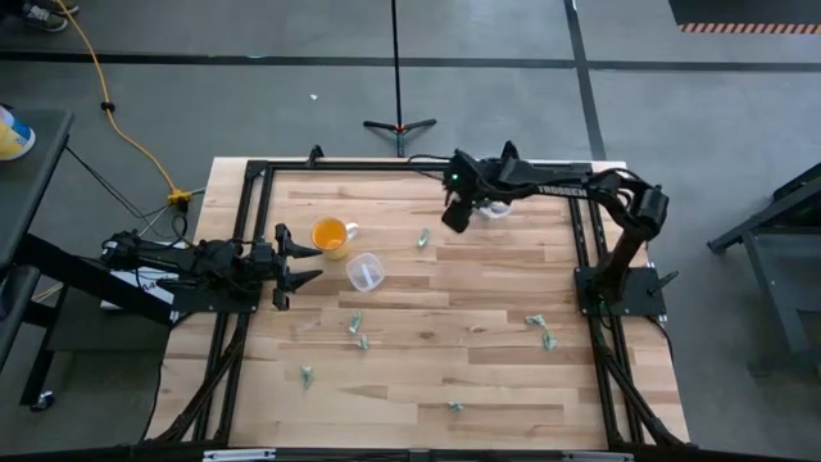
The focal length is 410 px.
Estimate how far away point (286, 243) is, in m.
0.86
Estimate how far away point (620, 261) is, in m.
0.85
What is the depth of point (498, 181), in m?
0.80
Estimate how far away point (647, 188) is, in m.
0.72
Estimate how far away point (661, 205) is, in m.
0.70
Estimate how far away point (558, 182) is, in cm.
74.5
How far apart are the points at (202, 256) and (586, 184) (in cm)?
72.2
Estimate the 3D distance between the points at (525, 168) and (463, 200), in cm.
20.1
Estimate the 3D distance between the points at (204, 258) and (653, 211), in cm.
81.3
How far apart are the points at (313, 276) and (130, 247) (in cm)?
40.3
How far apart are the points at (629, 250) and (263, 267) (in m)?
0.72
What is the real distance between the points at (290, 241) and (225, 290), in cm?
19.8
